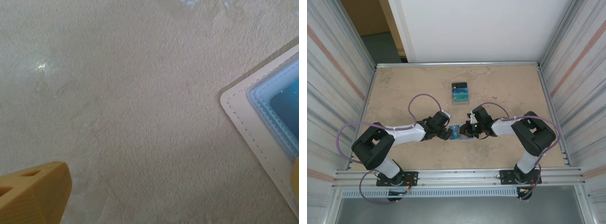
what move, relative to the hand itself, reaches the small bright glint at (42, 65)
Report lengths in centimeters. Use a full sentence.
Answer: Measured from the fingertips in the gripper frame, the small bright glint at (42, 65) lies 7.7 centimetres left, 2.8 centimetres up and 4.8 centimetres forward.
